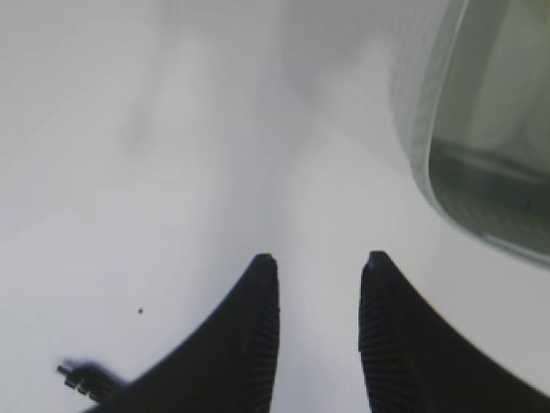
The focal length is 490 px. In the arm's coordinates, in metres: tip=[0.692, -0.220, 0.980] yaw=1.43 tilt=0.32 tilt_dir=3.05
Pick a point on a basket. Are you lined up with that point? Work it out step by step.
Basket: at (467, 174)
Going straight down, the gripper lands at: (314, 173)
Error right in the picture ≈ 0.095 m
Error up in the picture ≈ -0.002 m
Picture right, in the arm's axes = (cos(yaw), sin(yaw)) = (cos(1.43), sin(1.43)) = (0.140, 0.990)
Picture up, in the arm's axes = (-sin(yaw), cos(yaw)) = (-0.990, 0.140)
Move = error right · picture right + error up · picture up = 0.095 · (0.140, 0.990) + (-0.002) · (-0.990, 0.140) = (0.015, 0.094) m
Goal = tip + move = (0.692, -0.220) + (0.015, 0.094) = (0.707, -0.126) m
Distance to move = √(0.015² + 0.094²) = 0.095 m
Lined up (within 0.02 m)? 0.095 ≥ 0.02, so no
